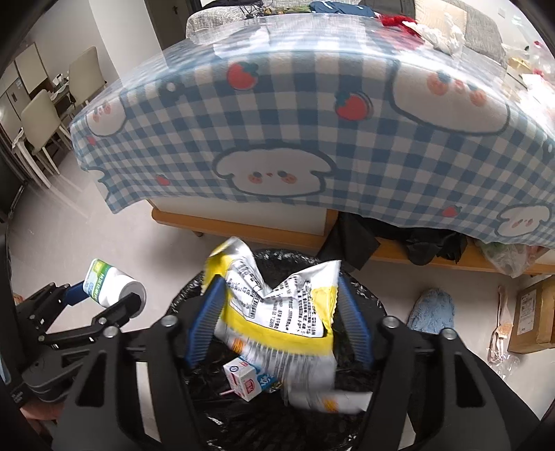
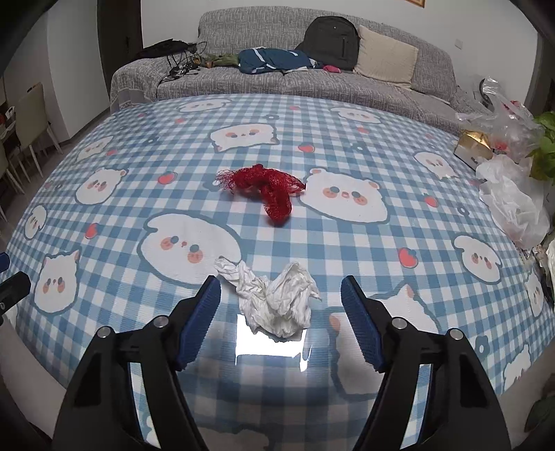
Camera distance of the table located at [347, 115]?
about 39.0 cm
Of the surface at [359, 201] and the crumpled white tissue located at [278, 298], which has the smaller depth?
the crumpled white tissue located at [278, 298]
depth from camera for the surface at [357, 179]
about 25.0 cm
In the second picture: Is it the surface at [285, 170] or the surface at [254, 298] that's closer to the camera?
the surface at [254, 298]
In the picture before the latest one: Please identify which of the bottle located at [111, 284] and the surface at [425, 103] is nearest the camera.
the surface at [425, 103]
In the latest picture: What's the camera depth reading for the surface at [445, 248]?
about 19.2 cm
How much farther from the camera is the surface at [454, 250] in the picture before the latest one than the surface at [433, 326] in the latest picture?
15.2 cm
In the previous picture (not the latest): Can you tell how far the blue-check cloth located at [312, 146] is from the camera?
about 16.7 cm
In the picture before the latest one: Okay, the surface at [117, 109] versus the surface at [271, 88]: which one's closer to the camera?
the surface at [271, 88]
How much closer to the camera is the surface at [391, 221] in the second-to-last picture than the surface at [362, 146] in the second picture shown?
7.7 cm
